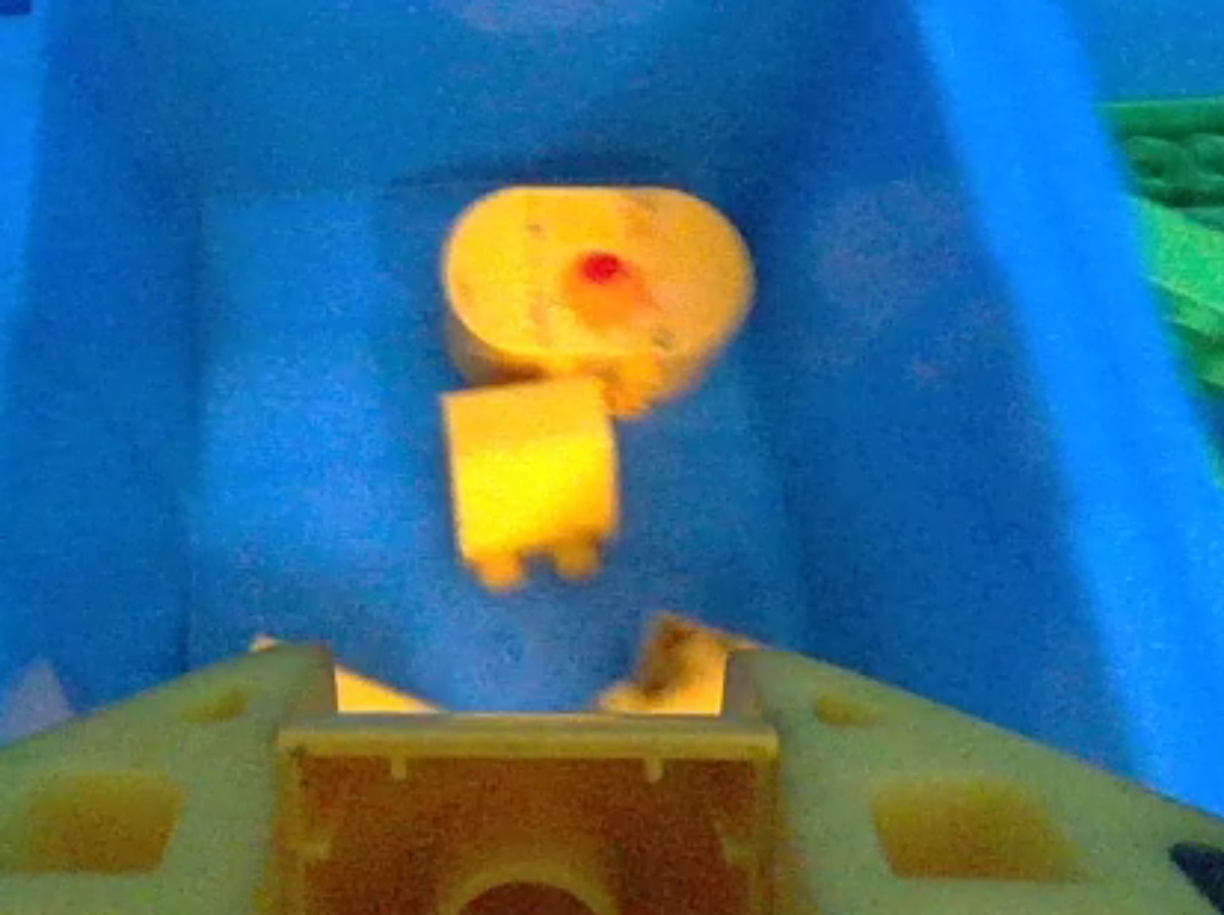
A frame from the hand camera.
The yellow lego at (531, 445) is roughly 0.033 metres across.
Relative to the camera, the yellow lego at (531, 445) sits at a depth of 0.225 metres.
